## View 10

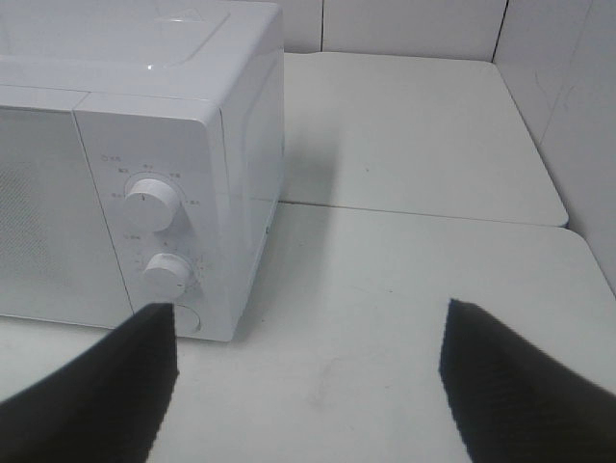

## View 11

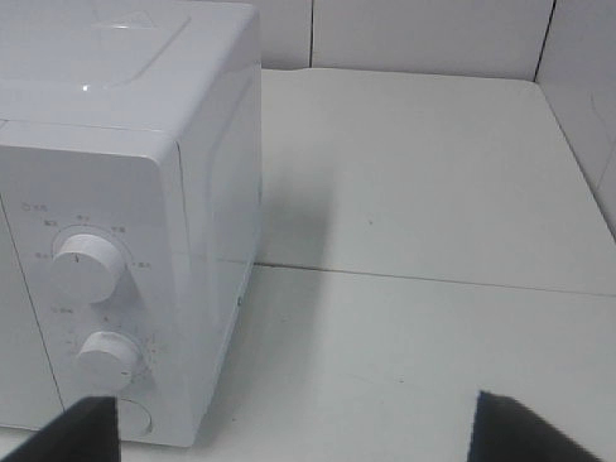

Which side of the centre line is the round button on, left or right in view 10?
Left
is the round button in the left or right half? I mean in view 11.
Left
